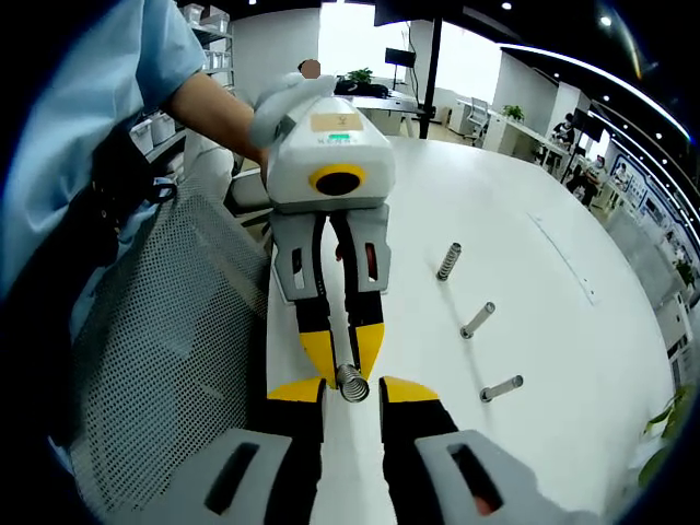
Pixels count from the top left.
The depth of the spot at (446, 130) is 3.62 m.
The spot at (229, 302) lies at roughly 0.23 m from the camera.
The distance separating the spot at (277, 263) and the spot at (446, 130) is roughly 4.78 m.
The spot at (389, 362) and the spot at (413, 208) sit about 0.28 m from each other.
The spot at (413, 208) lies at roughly 0.40 m from the camera.
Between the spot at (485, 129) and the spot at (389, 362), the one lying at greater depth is the spot at (485, 129).
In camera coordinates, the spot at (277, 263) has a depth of 0.15 m.
